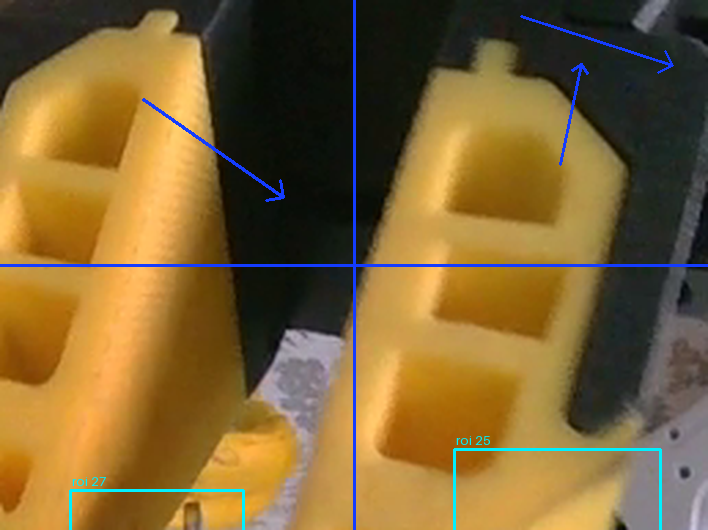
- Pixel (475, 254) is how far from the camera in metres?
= 0.100
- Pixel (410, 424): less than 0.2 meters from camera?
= yes
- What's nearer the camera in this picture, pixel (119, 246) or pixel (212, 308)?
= pixel (119, 246)
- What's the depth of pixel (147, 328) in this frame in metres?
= 0.107
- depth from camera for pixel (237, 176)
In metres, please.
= 0.130
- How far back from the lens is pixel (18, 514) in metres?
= 0.091
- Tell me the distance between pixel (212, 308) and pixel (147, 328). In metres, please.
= 0.019
